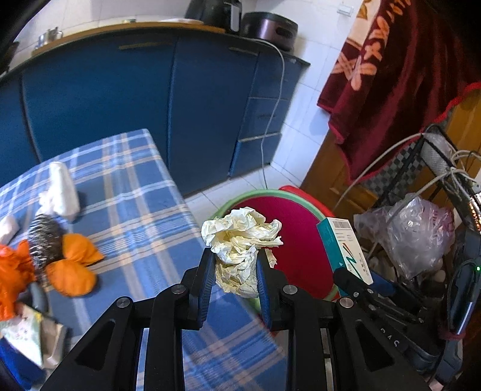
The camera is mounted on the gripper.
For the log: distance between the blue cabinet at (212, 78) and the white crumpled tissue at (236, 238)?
Close to 25.5 inches.
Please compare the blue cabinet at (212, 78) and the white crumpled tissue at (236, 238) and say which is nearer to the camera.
The white crumpled tissue is nearer.
